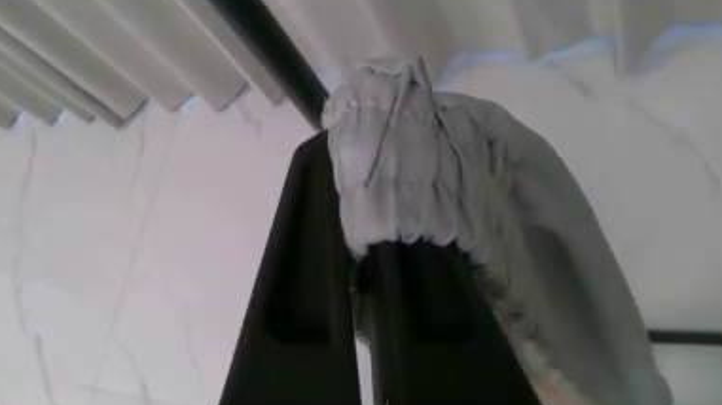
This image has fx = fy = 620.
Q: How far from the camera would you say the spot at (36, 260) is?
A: ~5.4 feet
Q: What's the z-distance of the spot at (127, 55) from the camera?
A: ~4.8 feet
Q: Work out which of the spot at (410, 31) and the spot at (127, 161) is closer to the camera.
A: the spot at (410, 31)
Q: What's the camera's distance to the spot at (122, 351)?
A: ~4.7 feet
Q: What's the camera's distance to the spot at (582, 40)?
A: ~4.3 feet
